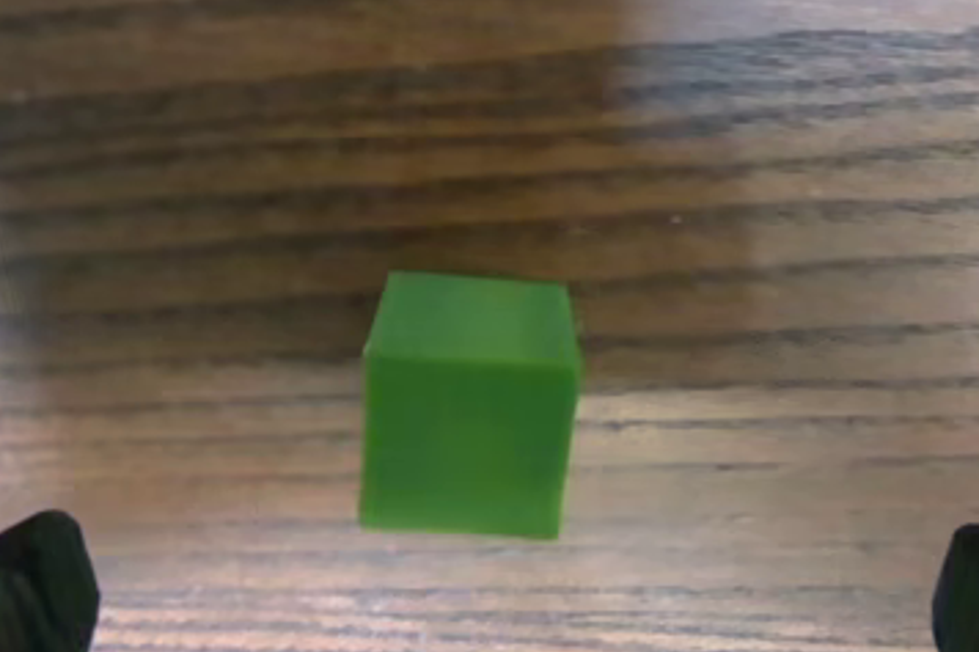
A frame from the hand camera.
Operator: To get my fingers lined up with the green cube, which way and how far do I move sideways? A rough figure will do.
Robot: Left: 5 mm
Operator: How far should the end effector advance along its axis to be level with the green cube?
Options: 30 mm | 17 mm
Robot: 17 mm
Operator: Vertically, in the gripper's view, how far is the green cube from the jaws' center line? A rough figure will do.
Robot: Up: 16 mm
